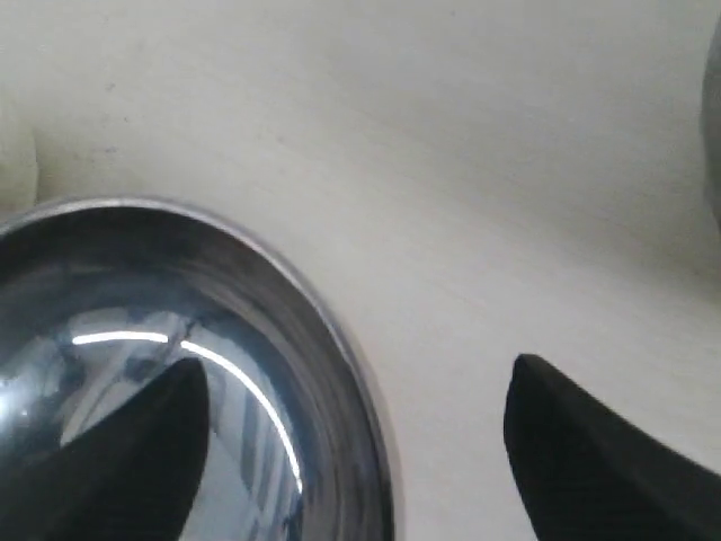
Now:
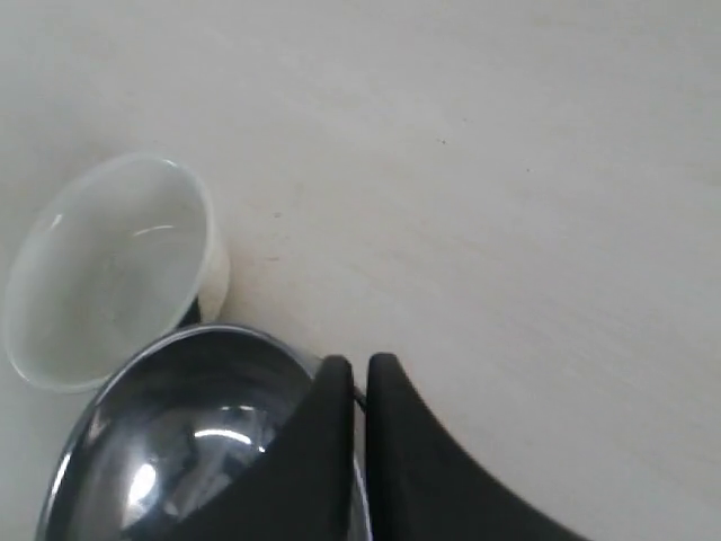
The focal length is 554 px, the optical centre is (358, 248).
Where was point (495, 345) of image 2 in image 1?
[418, 238]
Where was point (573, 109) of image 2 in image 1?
out of view
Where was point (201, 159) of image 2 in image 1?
out of view
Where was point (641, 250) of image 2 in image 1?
[604, 103]
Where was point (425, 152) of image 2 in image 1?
out of view
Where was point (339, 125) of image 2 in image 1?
out of view
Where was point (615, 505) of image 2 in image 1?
hidden
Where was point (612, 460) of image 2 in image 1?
[572, 374]
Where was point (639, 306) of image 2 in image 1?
[602, 175]
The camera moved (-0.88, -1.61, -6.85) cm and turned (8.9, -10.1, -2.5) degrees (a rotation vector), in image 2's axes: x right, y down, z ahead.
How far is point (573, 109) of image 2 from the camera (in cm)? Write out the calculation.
In image 1: out of view, so can't triangulate
Depth ≈ 27.5 cm
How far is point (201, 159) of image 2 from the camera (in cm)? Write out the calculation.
In image 1: out of view, so can't triangulate
Depth ≈ 35.6 cm
